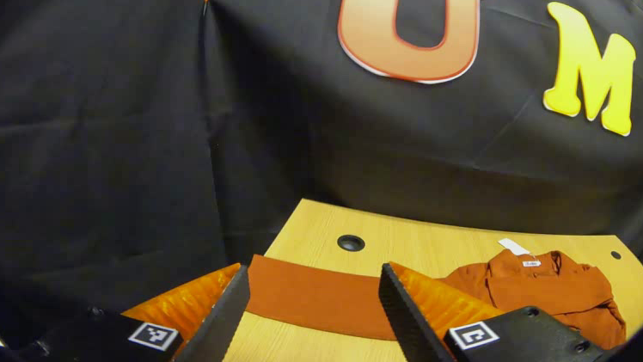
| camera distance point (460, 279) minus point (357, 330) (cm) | 9 |
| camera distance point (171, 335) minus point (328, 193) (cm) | -57 |
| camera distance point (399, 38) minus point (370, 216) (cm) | -18 |
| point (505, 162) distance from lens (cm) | 48 |
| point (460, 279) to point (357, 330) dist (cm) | 21 |
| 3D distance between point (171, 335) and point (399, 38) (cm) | 55 |
